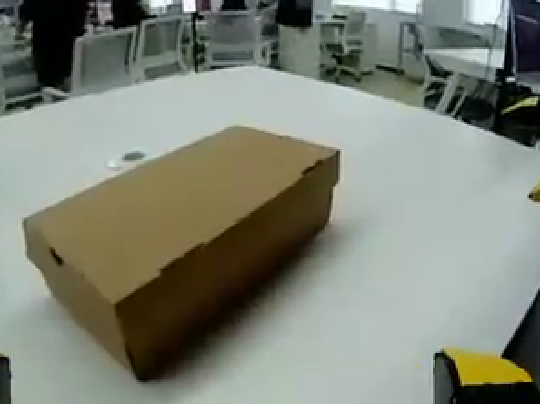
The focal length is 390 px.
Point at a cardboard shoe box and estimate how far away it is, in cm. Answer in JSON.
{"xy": [148, 255], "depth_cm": 26.3}
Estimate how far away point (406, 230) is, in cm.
42.5
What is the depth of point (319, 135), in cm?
71.1
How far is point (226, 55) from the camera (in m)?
3.467
